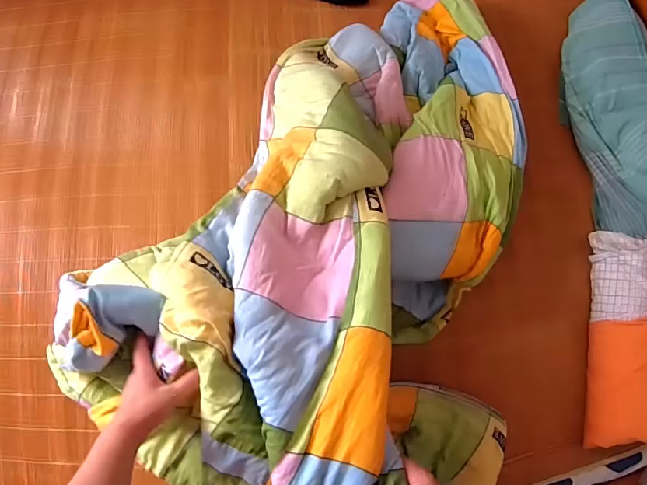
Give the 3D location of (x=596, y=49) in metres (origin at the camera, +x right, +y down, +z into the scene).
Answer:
(0.647, -0.424, 0.916)

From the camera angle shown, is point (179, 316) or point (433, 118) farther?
point (433, 118)

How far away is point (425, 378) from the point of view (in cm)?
78.8

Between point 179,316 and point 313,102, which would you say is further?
point 313,102

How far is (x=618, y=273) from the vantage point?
0.814m

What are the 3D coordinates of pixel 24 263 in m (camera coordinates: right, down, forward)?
(-0.520, 0.050, 0.725)

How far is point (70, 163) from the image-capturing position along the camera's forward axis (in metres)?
0.778

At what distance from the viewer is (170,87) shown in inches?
33.31

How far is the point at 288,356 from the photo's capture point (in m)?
0.510

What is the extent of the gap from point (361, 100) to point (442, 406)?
0.541 meters

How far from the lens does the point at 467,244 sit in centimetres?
73.5

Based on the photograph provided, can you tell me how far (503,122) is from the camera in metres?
0.830

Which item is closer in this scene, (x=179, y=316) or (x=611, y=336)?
(x=179, y=316)

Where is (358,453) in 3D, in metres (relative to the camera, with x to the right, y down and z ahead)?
(0.040, 0.225, 0.473)

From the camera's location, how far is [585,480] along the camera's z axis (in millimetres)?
796

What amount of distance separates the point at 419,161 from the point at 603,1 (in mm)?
756

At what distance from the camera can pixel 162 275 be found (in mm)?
569

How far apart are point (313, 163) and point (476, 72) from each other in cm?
44.9

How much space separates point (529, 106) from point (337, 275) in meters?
0.689

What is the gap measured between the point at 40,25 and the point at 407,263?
876 millimetres

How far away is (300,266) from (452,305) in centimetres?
35.2
